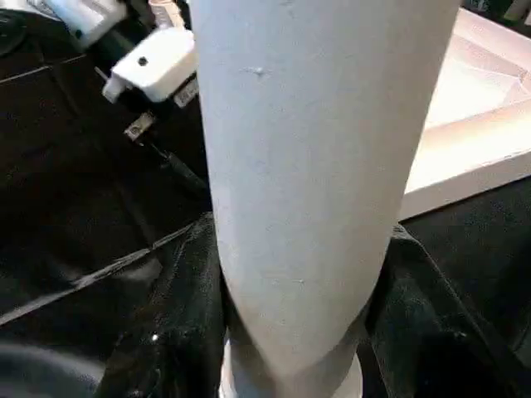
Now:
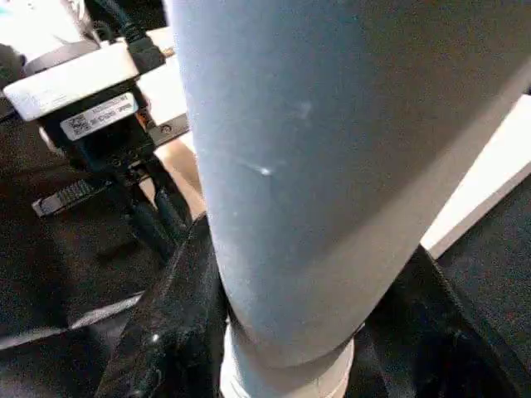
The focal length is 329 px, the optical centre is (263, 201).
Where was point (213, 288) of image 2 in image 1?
on the gripper
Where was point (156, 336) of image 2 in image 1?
on the gripper
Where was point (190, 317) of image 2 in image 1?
on the gripper
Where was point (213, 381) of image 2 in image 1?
on the gripper
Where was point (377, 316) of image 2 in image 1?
on the gripper
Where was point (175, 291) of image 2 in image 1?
on the gripper
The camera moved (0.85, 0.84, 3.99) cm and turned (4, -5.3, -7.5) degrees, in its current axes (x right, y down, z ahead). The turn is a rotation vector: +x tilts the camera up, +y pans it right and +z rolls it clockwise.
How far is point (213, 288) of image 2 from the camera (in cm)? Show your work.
Same point in image 1: it moves with the camera, so can't triangulate
Depth by eye ≈ 7.2 cm
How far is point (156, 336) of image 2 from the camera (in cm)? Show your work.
Same point in image 1: it moves with the camera, so can't triangulate
Depth by eye ≈ 6.0 cm
